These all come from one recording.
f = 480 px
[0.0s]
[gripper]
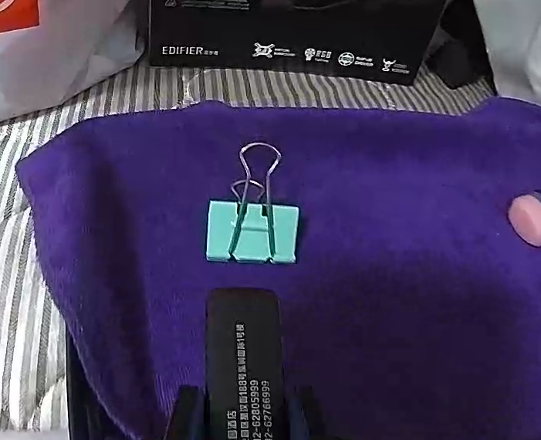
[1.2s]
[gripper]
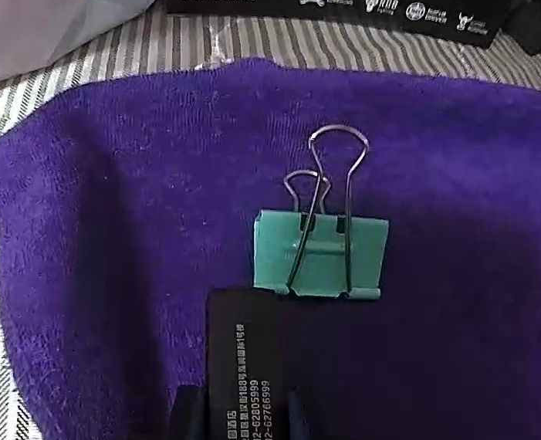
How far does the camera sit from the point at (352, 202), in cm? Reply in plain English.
From where the picture was taken, the point at (352, 202) is about 17.5 cm away.

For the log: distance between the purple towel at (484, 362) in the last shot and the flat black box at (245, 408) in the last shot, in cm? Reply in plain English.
The Euclidean distance from the purple towel at (484, 362) in the last shot to the flat black box at (245, 408) in the last shot measures 8.9 cm.

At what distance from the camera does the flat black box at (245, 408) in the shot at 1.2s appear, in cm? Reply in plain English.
The range from the camera to the flat black box at (245, 408) in the shot at 1.2s is 10.9 cm.

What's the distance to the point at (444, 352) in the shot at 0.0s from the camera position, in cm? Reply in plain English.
Along the camera's viewing axis, the point at (444, 352) in the shot at 0.0s is 20.6 cm out.

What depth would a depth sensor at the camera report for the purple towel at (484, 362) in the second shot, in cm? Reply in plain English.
The purple towel at (484, 362) in the second shot has a depth from the camera of 14.6 cm.

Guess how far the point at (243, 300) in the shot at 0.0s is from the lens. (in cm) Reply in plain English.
The range from the camera to the point at (243, 300) in the shot at 0.0s is 13.0 cm.

